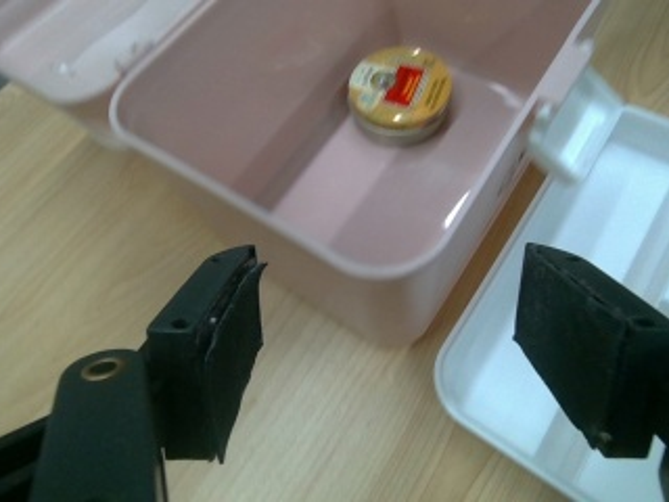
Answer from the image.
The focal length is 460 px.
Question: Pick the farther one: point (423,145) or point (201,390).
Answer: Point (423,145)

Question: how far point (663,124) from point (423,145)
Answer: ~14.2cm

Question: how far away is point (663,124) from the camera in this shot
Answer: ~26.2cm

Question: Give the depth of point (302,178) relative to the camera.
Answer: ~31.7cm

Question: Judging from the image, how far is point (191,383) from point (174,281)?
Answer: ~24.2cm

